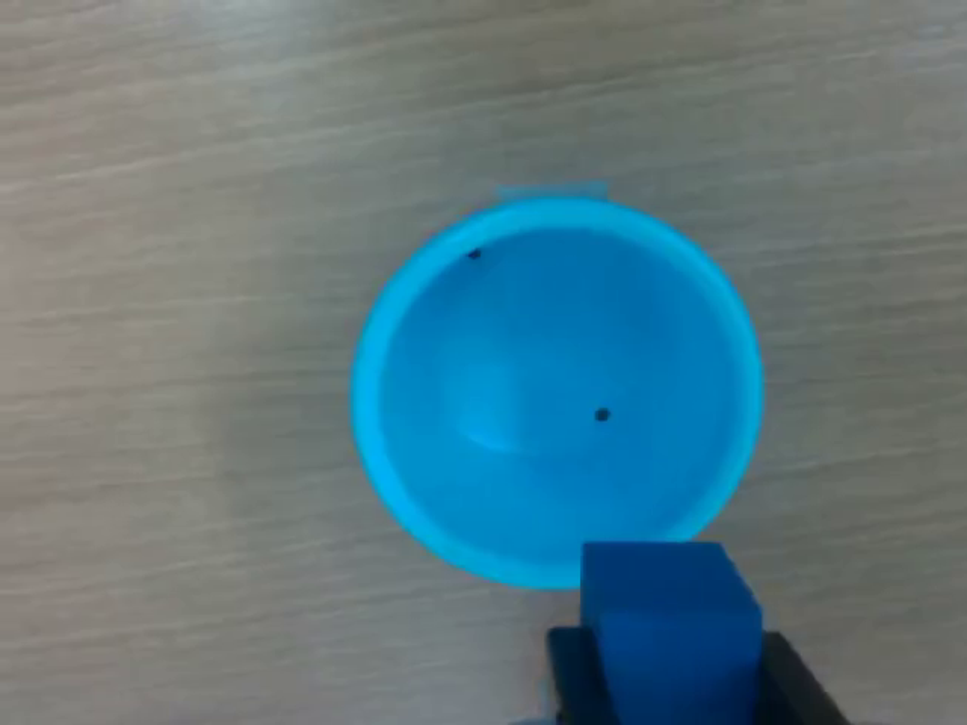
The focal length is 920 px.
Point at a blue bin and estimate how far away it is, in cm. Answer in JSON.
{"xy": [559, 369], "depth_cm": 29.6}
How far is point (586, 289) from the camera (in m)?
0.286
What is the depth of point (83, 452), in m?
0.306
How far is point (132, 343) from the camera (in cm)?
29.5
